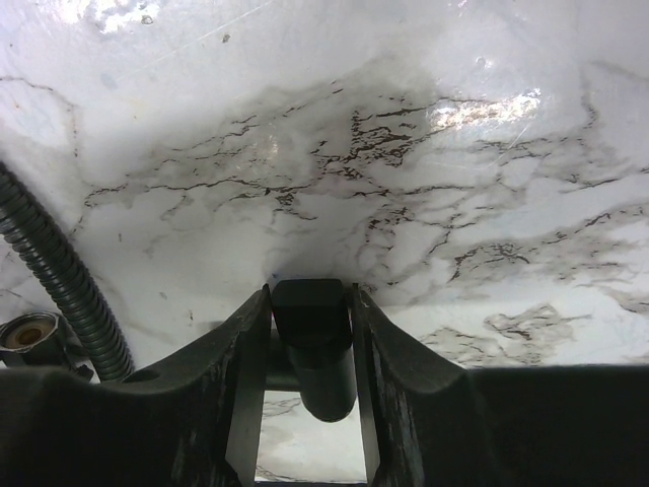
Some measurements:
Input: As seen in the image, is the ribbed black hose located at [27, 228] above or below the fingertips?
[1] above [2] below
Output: [1]
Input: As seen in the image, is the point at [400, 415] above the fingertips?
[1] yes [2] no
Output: [2]
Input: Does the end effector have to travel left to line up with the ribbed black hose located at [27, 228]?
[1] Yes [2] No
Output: [1]
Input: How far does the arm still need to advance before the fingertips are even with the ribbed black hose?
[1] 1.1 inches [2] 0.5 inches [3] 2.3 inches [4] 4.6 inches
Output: [2]
